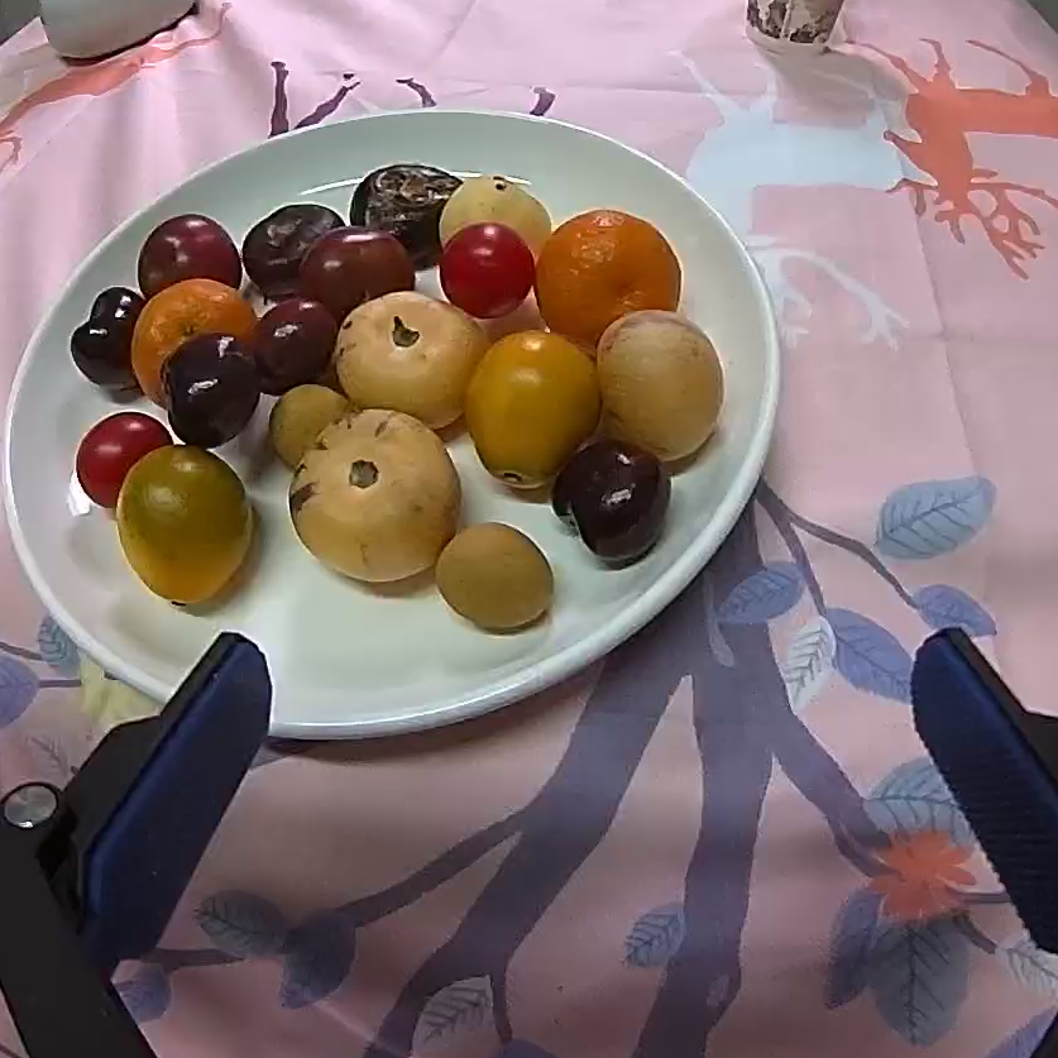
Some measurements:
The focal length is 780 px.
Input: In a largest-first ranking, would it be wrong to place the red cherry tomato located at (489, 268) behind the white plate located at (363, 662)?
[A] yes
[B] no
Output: [B]
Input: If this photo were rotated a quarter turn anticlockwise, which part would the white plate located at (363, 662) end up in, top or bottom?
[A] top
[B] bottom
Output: [B]
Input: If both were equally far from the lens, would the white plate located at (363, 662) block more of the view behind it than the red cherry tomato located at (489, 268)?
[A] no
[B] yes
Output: [B]
